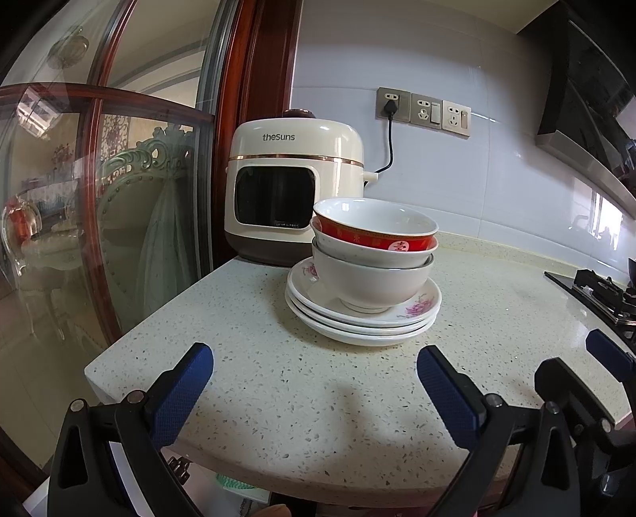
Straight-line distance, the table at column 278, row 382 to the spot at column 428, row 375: 107mm.
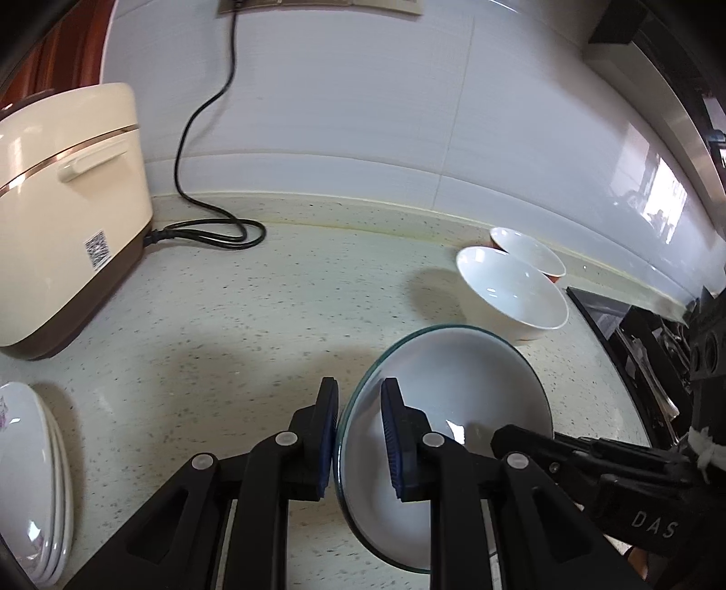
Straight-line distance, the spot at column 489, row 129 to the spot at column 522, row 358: 317mm.
